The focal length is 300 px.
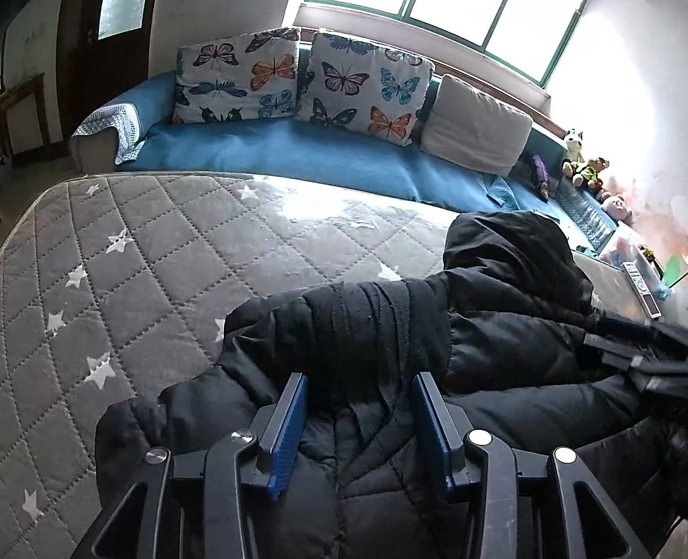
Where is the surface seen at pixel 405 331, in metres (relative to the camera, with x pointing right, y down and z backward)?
(0.030, 0.026, -0.145)

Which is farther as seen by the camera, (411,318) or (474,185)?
(474,185)

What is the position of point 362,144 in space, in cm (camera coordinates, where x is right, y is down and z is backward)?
(8.8, -67.3, -137.2)

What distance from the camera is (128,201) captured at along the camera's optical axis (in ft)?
0.892

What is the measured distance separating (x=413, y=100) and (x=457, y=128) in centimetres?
31.7

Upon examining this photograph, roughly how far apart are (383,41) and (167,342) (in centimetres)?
265.0

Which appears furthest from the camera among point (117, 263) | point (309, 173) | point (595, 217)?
point (595, 217)

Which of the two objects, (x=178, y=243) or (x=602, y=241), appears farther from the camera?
(x=602, y=241)

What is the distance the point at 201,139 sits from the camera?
1088 mm

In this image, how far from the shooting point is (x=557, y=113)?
2.084 meters

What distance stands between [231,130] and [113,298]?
4.139 feet

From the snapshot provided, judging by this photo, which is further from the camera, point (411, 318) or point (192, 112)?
point (192, 112)

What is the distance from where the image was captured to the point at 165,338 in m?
0.194

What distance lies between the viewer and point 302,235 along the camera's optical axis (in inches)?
11.81

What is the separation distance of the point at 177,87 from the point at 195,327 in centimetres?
163.9

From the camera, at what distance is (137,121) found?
89.6 cm

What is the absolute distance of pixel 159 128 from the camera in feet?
3.593

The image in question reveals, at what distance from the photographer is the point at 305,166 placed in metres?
1.097

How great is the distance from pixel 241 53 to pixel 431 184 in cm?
122.5

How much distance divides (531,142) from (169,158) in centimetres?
223.8

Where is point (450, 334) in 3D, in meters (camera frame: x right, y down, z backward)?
(0.059, 0.031, -0.156)

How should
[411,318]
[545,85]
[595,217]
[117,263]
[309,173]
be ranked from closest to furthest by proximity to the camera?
[411,318], [117,263], [309,173], [595,217], [545,85]

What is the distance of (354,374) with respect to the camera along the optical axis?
0.134 m
